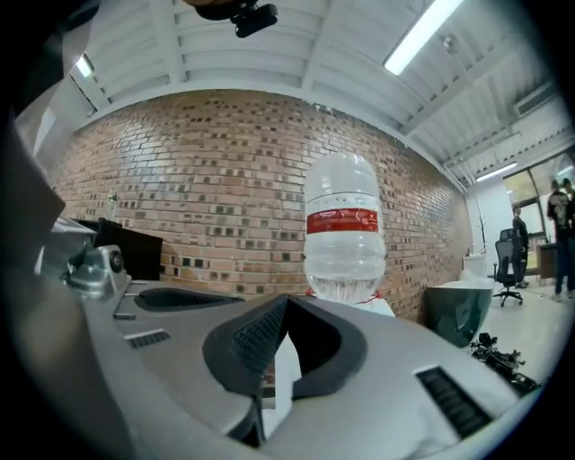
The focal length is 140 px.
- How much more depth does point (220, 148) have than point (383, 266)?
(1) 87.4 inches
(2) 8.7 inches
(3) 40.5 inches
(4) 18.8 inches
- 4
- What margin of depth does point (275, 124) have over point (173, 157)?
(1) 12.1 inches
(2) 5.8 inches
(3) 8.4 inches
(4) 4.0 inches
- 3
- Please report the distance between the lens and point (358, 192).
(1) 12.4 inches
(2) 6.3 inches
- 1
